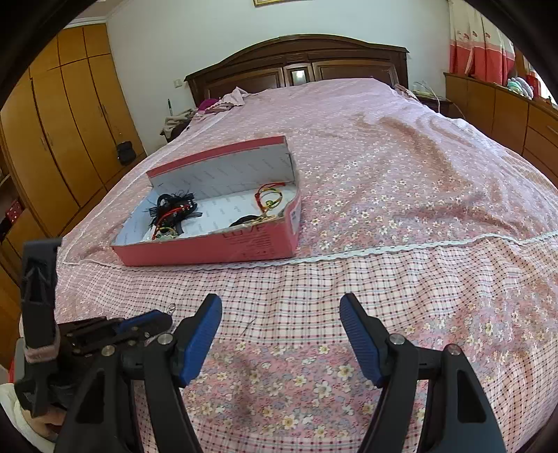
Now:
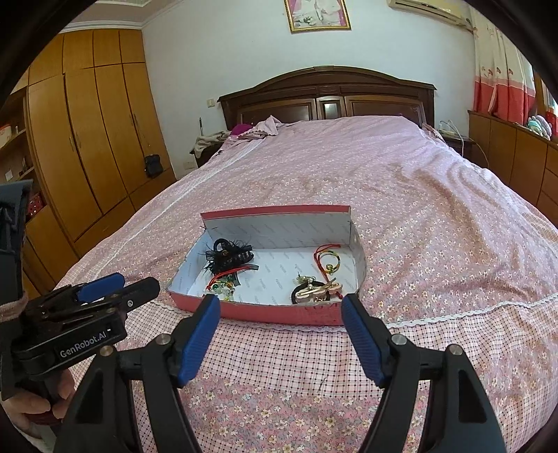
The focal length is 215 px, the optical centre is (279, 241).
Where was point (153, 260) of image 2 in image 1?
[110, 228]
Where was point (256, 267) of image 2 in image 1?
[200, 214]
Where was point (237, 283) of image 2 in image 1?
[181, 231]
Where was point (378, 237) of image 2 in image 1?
[328, 171]
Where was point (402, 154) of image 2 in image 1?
[367, 107]
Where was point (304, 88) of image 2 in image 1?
[271, 58]
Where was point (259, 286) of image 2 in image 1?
[197, 230]
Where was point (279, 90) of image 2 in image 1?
[245, 63]
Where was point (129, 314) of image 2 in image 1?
[86, 280]
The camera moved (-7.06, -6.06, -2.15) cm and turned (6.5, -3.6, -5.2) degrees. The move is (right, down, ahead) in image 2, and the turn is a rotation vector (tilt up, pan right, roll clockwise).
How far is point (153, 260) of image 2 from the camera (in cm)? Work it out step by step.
Same point in image 1: (110, 228)
Lens distortion: too large to triangulate
Depth ≈ 42.6 cm
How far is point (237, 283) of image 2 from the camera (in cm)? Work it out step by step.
Same point in image 1: (181, 231)
Lens distortion: too large to triangulate
Depth ≈ 34.0 cm
